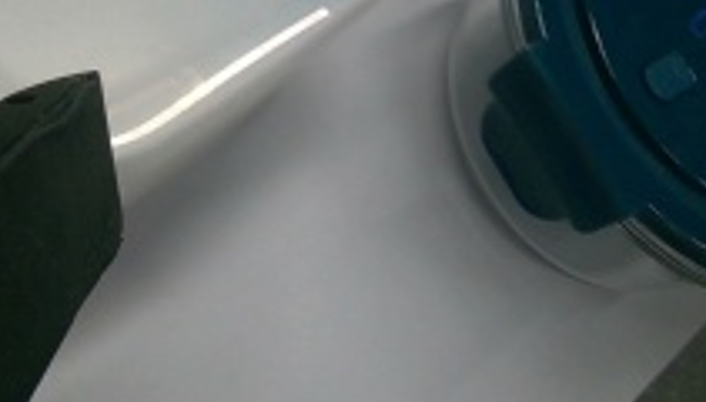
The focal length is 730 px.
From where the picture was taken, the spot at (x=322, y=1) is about 0.16 m away.
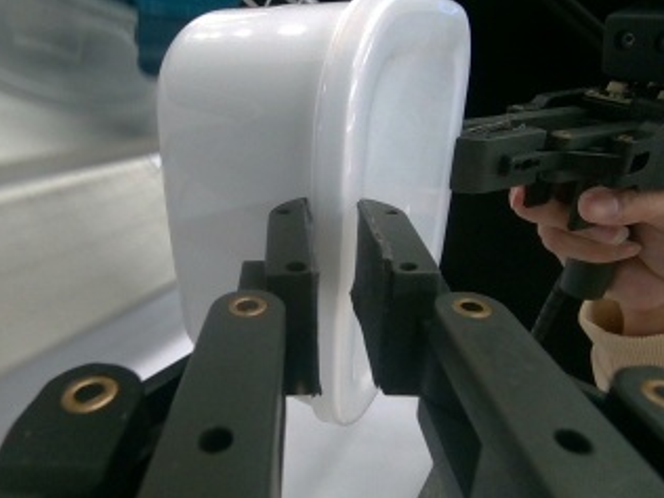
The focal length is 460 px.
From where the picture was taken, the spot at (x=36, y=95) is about 0.45 m away.
